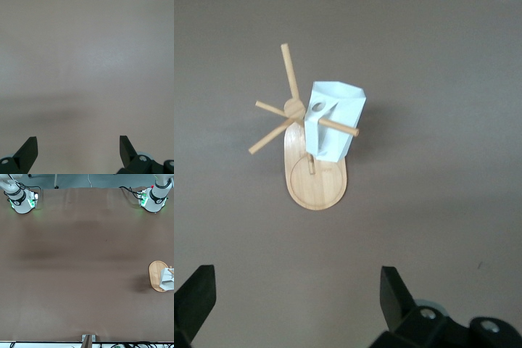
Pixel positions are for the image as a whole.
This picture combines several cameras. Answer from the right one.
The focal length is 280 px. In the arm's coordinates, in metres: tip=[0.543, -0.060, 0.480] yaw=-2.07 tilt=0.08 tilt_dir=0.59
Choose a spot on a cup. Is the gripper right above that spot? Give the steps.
Cup: pixel (344, 110)
Spot straight below the gripper: (325, 193)
Error right in the picture ≈ 0.036 m
Error up in the picture ≈ 0.141 m
Picture right, in the arm's axes = (cos(yaw), sin(yaw)) = (cos(-2.07), sin(-2.07)) = (-0.479, -0.878)
Picture up, in the arm's axes = (-sin(yaw), cos(yaw)) = (0.878, -0.479)
Move = error right · picture right + error up · picture up = 0.036 · (-0.479, -0.878) + 0.141 · (0.878, -0.479) = (0.107, -0.099) m
Goal = tip + move = (0.543, -0.060) + (0.107, -0.099) = (0.650, -0.159) m
Distance to move = √(0.107² + (-0.099)²) = 0.146 m
Lined up (within 0.02 m)? 0.146 ≥ 0.02, so no
